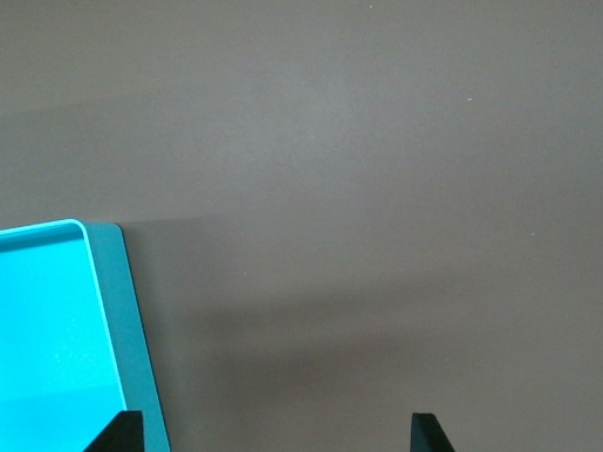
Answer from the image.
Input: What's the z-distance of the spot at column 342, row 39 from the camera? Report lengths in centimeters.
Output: 52.0 centimeters.
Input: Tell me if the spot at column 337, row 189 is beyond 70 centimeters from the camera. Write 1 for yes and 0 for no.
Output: 0
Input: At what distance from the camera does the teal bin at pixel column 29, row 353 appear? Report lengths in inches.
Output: 21.7 inches or so.
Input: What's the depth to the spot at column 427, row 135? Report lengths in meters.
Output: Roughly 0.525 meters from the viewpoint.
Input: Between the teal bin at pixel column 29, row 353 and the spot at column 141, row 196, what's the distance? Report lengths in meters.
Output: Around 0.241 meters, point to point.
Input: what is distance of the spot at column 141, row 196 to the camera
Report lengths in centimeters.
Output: Looks like 53.6 centimeters.
